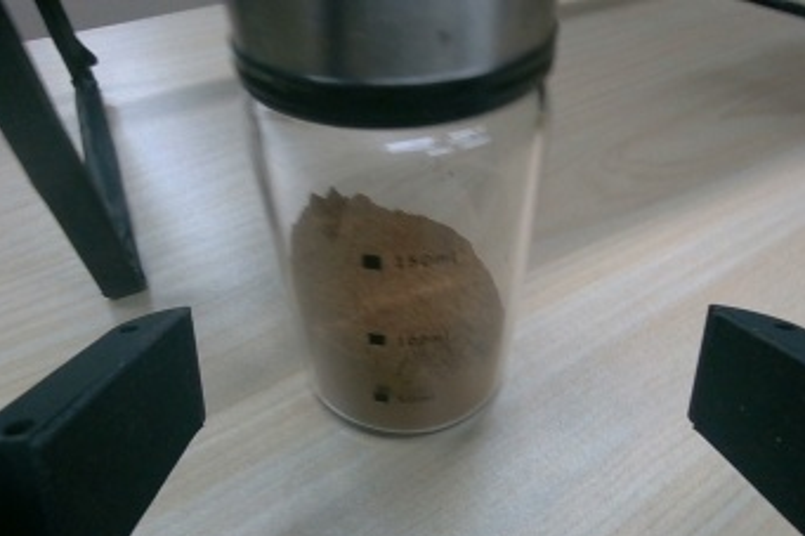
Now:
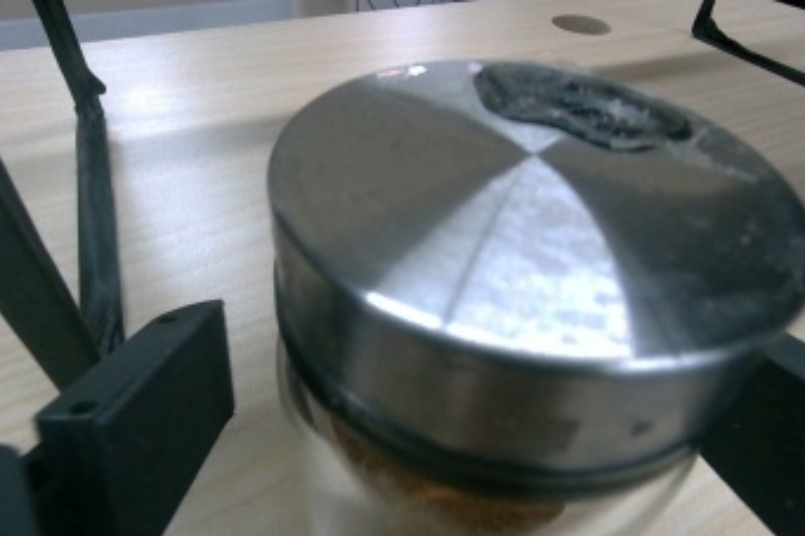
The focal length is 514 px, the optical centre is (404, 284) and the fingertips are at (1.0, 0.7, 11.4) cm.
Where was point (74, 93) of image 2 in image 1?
[69, 67]
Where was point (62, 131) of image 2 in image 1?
[61, 102]
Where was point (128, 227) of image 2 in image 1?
[128, 166]
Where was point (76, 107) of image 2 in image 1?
[72, 80]
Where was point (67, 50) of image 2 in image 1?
[60, 28]
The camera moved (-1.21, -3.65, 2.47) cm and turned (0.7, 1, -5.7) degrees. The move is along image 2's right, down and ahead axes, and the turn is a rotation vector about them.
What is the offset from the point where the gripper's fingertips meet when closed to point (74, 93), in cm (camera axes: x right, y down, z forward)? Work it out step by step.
In image 1: (69, 67)
Lens distortion: small
With the camera's turn undone = (69, 67) rotated by (-0.7, -1, 5.7) degrees = (81, 39)
Parallax in y = 39 − 93 = -54 px
Pixels from centre = 39 − 284 = -245 px
Depth = (focal length × move down − pixels from centre × move ahead) / parallax = (514 × (-3.65) − (-245) × 2.47) / (-54) = (-1876.1 − (-605.15)) / (-54) = -1270.95 / (-54) = 23.5 cm
Right of the camera ≈ -15.3 cm
Down from the camera ≈ -8.8 cm
From the fingertips = (right, down, depth) − fingertips = (-15.3, -8.8, 23.5) − (1.0, 0.7, 11.4) = (-16.3, -9.5, 12.1) cm
Between the fingers? no
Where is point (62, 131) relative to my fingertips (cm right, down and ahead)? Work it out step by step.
In image 1: (61, 102)
Lens distortion: small
With the camera's turn undone = (61, 102) rotated by (-0.7, -1, 5.7) degrees = (69, 73)
Parallax in y = 73 − 131 = -58 px
Pixels from centre = 73 − 284 = -211 px
Depth = (focal length × move down − pixels from centre × move ahead) / parallax = (514 × (-3.65) − (-211) × 2.47) / (-58) = (-1876.1 − (-521.17)) / (-58) = -1354.93 / (-58) = 23.4 cm
Right of the camera ≈ -15.7 cm
Down from the camera ≈ -7.1 cm
From the fingertips = (right, down, depth) − fingertips = (-15.7, -7.1, 23.4) − (1.0, 0.7, 11.4) = (-16.7, -7.8, 12.0) cm
Between the fingers? no
